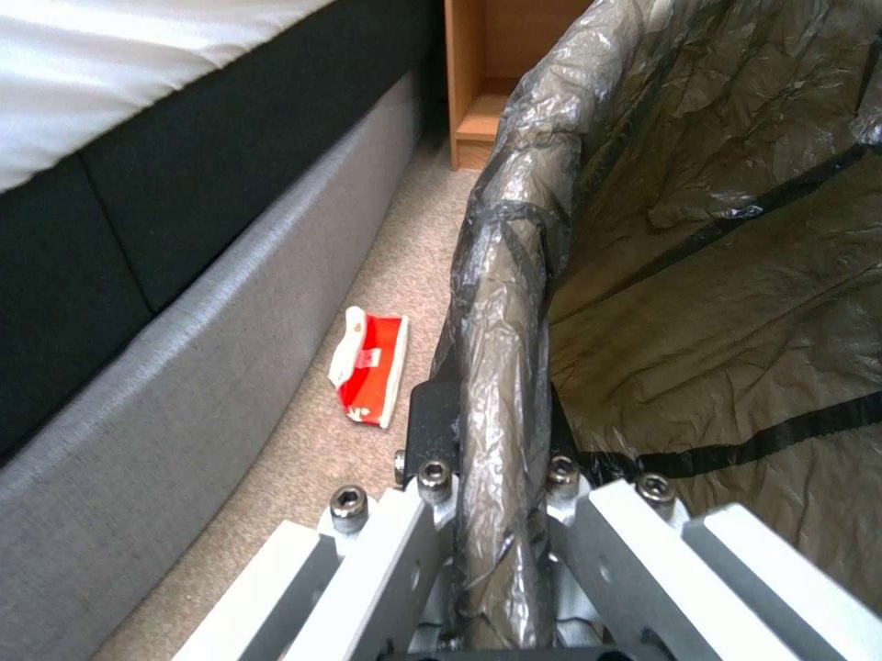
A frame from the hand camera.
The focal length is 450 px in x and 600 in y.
- I'm curious how wide the red packet is.
[A] 0.7 inches [B] 3.9 inches [C] 2.2 inches [D] 1.3 inches
- [B]
- What's the range from the camera to the red packet?
[A] 12.8 inches [B] 25.2 inches [C] 49.3 inches [D] 6.5 inches
- [B]
